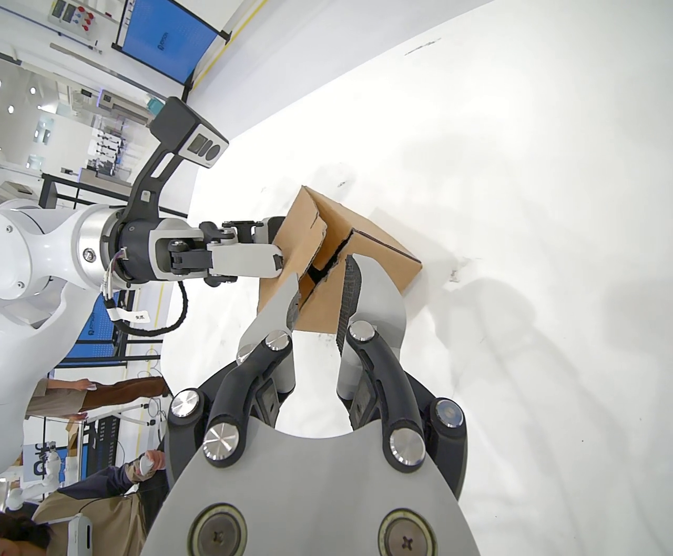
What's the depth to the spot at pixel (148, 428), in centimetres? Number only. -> 236.7
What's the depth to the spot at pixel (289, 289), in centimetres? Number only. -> 11.6
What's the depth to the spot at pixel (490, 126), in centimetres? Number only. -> 17.4
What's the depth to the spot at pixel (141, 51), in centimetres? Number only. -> 290.6
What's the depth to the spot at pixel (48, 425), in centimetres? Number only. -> 280.9
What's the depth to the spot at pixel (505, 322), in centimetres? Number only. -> 15.3
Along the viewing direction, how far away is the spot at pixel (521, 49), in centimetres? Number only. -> 16.1
